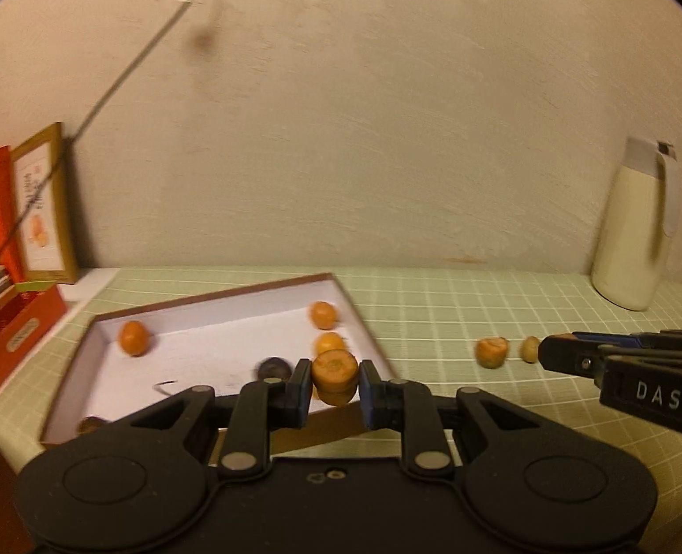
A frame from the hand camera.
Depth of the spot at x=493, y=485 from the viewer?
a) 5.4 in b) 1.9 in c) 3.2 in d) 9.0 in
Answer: b
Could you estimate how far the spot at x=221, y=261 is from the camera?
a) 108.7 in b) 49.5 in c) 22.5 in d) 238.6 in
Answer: c
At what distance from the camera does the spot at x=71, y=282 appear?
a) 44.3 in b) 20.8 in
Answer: b
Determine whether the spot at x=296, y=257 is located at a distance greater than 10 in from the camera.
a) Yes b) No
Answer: a
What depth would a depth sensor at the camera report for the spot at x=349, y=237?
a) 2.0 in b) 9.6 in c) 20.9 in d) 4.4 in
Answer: c
